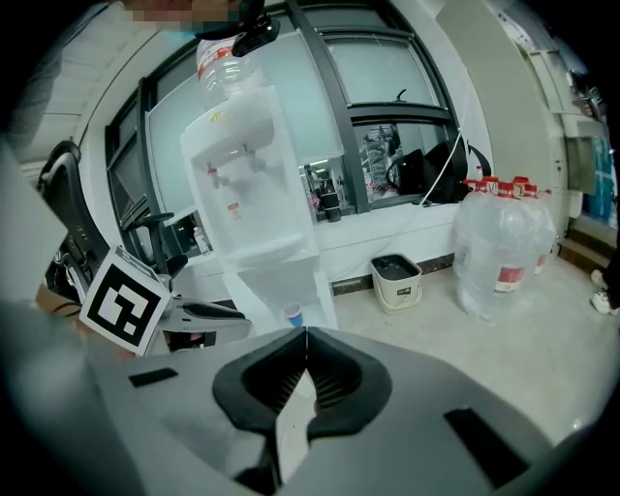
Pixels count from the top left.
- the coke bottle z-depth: coke bottle not visible
- small blue cup position in the image: (294, 314)
- measured depth of pixel (294, 375): 8.9 cm
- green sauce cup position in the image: no green sauce cup visible
